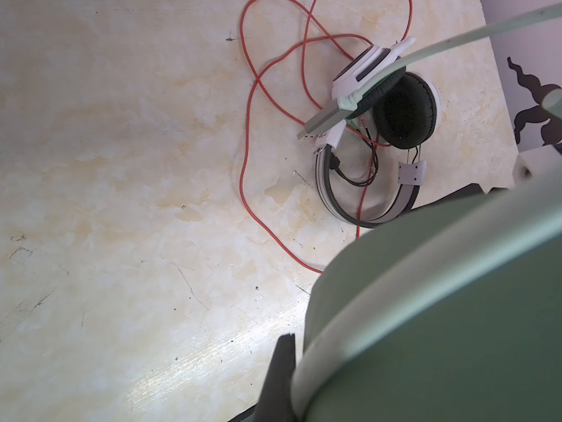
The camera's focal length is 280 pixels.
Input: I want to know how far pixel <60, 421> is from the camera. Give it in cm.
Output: 29.0 cm.
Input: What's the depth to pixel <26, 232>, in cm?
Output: 28.3 cm.
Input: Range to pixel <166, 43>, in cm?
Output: 33.0 cm.
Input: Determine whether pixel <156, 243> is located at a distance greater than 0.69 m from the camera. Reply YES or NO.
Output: NO.
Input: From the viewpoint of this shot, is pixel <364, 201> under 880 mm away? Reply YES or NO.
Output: YES.
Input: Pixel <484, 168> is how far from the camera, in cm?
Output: 52.4 cm.
